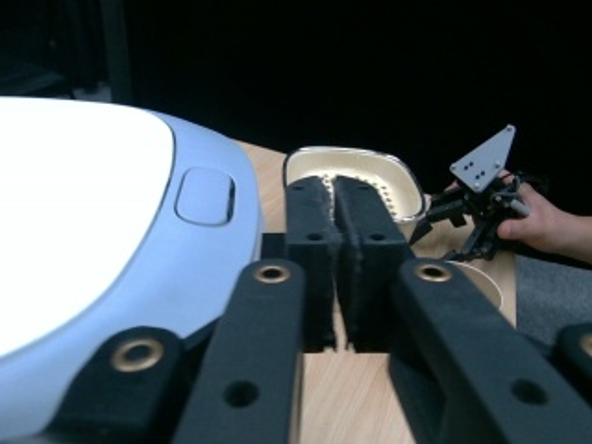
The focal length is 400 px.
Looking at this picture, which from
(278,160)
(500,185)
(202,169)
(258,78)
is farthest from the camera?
(258,78)

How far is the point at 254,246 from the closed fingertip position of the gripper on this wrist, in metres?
0.04

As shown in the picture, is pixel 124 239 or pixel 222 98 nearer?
pixel 124 239

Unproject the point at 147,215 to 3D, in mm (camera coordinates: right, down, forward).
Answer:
(-53, -2, 144)

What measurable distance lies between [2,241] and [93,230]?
2.6cm

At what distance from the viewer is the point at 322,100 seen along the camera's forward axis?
3.225 ft

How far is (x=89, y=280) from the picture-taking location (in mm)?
118

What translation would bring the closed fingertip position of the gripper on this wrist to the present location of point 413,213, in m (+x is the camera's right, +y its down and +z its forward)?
(0.108, -0.011, 0.295)

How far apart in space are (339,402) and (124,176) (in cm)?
28.8

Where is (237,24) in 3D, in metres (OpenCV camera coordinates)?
(-0.155, -0.526, 1.069)

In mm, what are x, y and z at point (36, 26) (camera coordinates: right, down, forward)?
(-1078, -811, 1663)

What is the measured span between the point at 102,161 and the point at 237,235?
7.2cm

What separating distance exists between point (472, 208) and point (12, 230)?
0.48 m

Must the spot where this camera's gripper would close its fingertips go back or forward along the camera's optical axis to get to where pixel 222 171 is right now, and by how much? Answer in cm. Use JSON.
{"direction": "forward", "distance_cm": 6.8}

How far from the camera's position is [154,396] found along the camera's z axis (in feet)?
0.17

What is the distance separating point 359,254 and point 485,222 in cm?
45.2

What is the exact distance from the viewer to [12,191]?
14.8 cm

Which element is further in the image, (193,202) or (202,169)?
(202,169)

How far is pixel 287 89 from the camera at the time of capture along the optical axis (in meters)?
1.04

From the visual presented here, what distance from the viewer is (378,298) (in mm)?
85

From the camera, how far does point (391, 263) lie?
83mm

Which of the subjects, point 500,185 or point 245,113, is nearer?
point 500,185

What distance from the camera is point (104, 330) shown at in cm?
10.6

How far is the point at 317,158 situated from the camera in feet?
1.53

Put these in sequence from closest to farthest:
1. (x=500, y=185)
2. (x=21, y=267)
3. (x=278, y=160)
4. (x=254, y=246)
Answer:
(x=21, y=267) < (x=254, y=246) < (x=500, y=185) < (x=278, y=160)

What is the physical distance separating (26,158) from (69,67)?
2525 millimetres

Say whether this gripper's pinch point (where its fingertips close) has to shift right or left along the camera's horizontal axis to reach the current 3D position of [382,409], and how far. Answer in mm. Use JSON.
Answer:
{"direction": "right", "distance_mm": 66}
